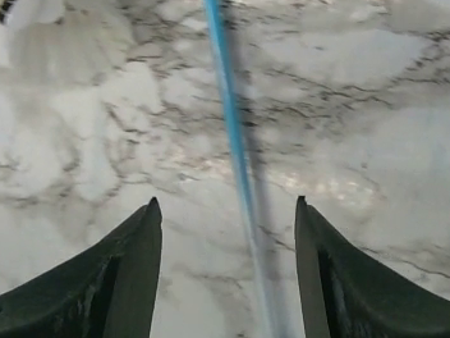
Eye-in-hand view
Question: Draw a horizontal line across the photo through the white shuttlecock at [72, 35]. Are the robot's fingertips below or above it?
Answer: below

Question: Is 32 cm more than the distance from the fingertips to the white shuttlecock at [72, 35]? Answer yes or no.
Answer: yes

